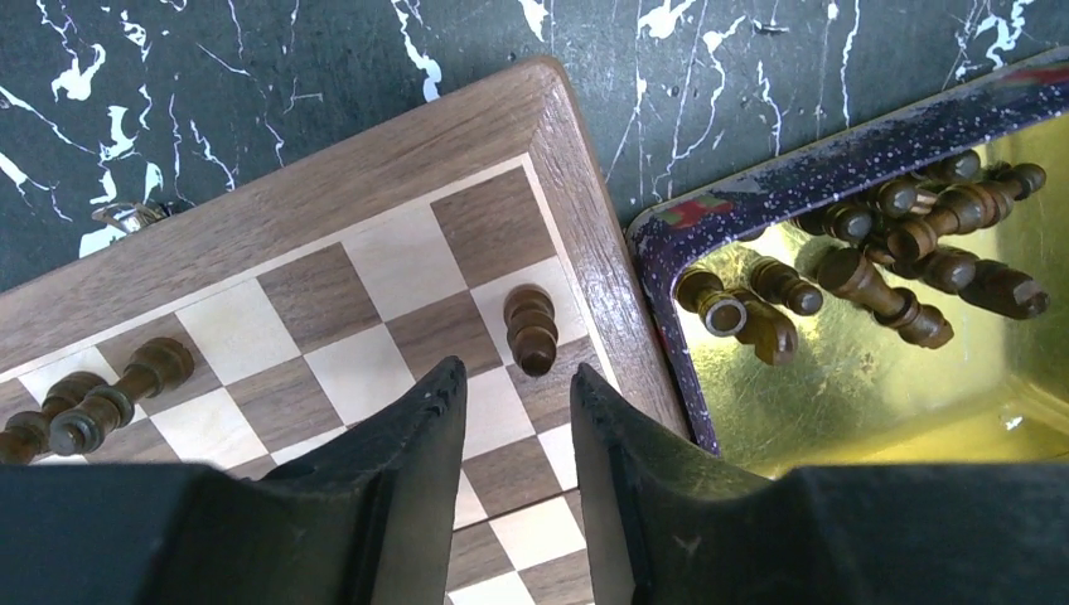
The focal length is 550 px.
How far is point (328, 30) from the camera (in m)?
0.172
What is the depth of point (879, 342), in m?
0.213
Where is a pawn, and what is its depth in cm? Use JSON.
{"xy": [777, 282], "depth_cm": 18.8}
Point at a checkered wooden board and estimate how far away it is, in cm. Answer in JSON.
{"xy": [313, 334], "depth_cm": 18.1}
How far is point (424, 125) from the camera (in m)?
0.160
